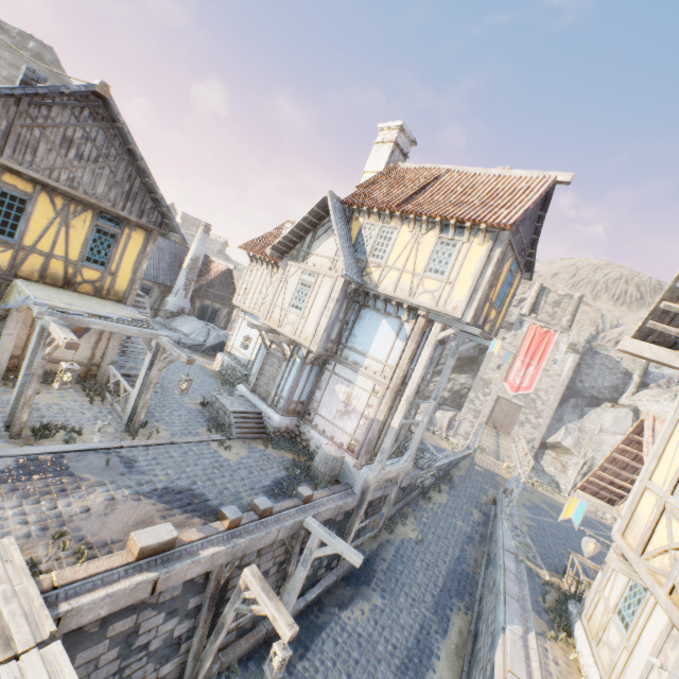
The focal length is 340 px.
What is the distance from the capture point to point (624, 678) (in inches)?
273

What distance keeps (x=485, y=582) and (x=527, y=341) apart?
33961mm

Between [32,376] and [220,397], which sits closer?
[32,376]

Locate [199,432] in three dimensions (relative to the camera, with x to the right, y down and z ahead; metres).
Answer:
(-4.88, 3.24, 11.87)

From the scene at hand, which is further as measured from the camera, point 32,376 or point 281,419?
point 281,419

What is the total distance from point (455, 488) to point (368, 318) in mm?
12955

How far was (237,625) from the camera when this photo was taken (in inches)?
328

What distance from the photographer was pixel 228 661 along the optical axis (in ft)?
26.7

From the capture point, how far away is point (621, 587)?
8352 millimetres

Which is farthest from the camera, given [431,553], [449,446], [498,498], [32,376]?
[449,446]

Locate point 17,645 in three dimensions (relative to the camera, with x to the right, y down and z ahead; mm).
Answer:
(-4020, 3821, 4238)

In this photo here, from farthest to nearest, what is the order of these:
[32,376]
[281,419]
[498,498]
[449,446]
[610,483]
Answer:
[449,446] → [498,498] → [281,419] → [610,483] → [32,376]

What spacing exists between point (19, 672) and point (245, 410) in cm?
953

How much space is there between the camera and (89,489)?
7449mm

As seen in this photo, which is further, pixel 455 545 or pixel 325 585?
pixel 455 545

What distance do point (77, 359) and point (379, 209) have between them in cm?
1196

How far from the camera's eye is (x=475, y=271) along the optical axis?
1068cm

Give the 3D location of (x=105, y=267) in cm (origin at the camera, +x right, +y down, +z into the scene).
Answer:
(-782, -239, 1134)

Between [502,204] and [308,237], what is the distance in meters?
7.75

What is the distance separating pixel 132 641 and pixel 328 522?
5920 mm

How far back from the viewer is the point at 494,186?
12297 mm

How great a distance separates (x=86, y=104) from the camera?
30.9 feet

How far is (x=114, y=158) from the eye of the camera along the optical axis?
33.8 ft
